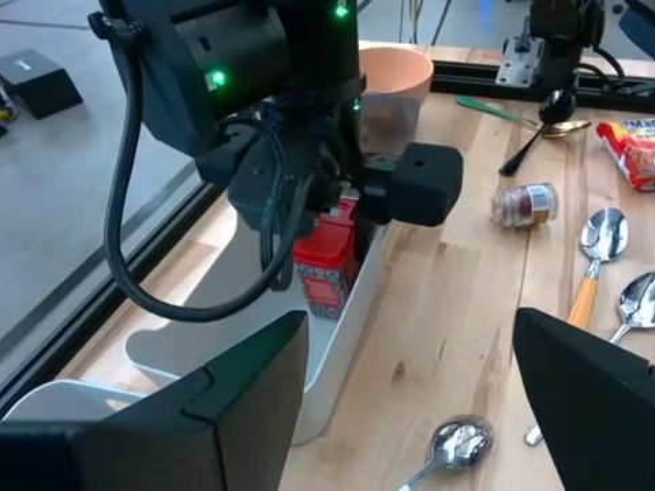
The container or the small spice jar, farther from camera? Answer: The small spice jar
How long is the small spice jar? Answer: 6.4 centimetres
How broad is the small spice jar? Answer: 4.0 centimetres
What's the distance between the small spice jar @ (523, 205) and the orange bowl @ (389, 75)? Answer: 32.4 centimetres
